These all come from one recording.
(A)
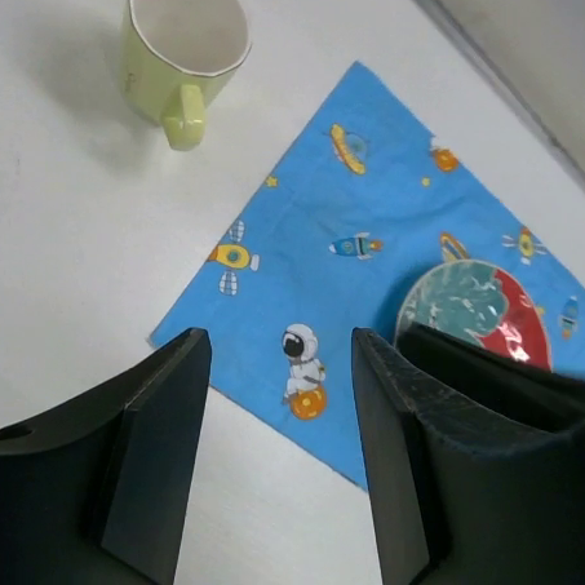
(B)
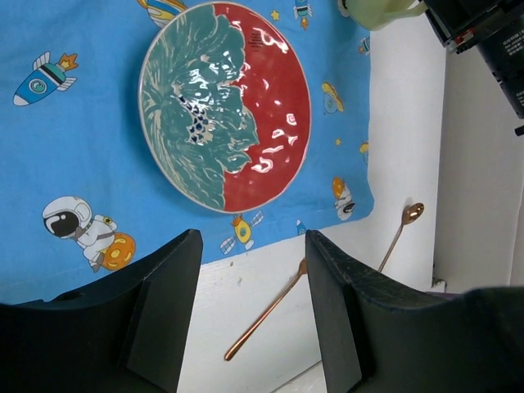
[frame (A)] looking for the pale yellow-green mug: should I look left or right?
left
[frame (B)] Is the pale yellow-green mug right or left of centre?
right
